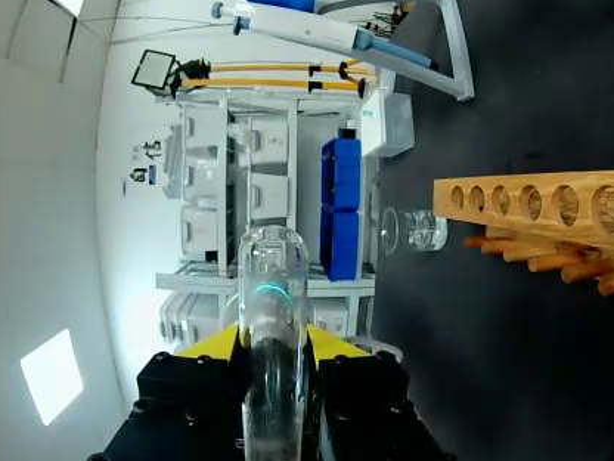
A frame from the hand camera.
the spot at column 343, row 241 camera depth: 1.84m
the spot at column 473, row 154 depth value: 0.34m
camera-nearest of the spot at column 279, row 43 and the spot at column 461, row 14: The spot at column 461, row 14
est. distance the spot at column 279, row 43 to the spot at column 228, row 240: 1.62m
